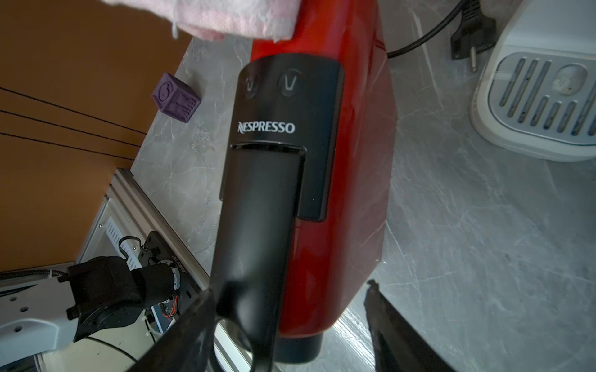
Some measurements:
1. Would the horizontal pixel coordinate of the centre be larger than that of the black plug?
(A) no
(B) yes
(A) no
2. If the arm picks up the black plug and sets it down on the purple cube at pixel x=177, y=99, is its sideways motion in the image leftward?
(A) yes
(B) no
(A) yes
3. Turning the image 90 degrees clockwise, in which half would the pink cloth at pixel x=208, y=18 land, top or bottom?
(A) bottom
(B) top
(B) top
